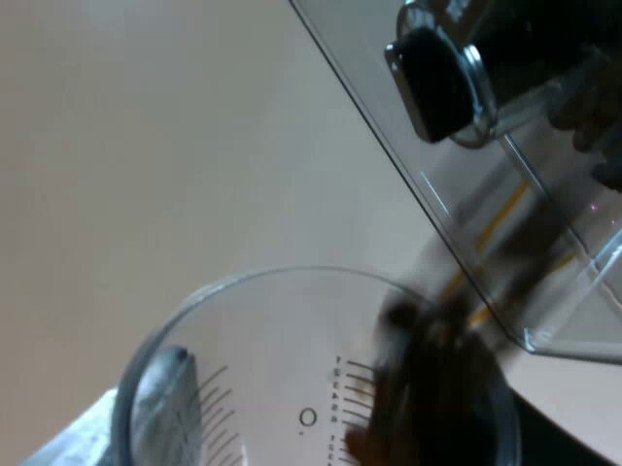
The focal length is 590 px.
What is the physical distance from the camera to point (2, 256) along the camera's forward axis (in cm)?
42.3

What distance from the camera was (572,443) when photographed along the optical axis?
74 millimetres

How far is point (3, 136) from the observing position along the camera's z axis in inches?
16.30

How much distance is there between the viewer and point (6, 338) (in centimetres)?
42.7
